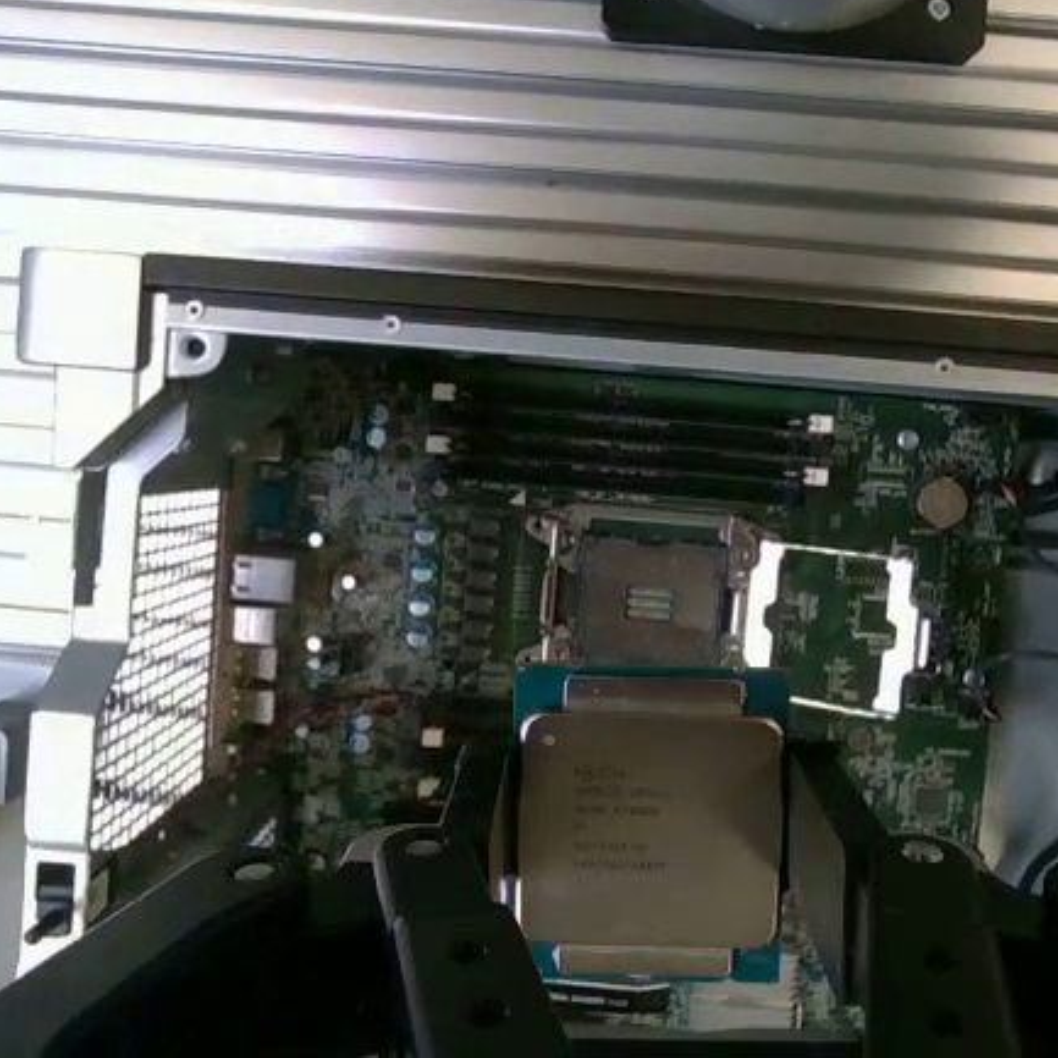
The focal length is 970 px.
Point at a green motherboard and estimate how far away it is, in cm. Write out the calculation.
Position in the image: (482, 514)
Edges: (292, 605), (999, 644)
Apparent span = sqrt((999 - 292)**2 + (644 - 605)**2) = 708 px
True span ~ 28.8 cm
Distance = focal length * true span / apparent span = 970 * 28.8 / 708 = 39.5 cm
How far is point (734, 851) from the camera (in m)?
0.157
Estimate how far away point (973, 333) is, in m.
0.238
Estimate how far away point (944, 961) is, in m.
0.089
